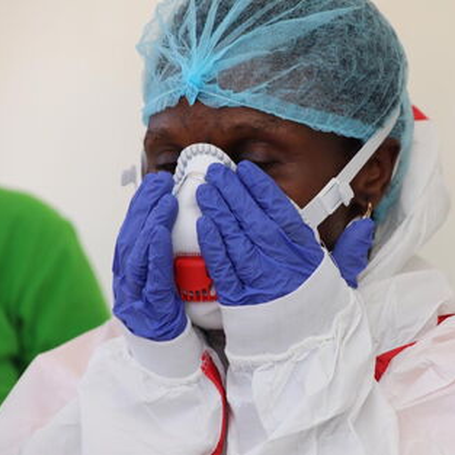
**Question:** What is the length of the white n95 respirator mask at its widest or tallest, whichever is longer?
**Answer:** 133 mm

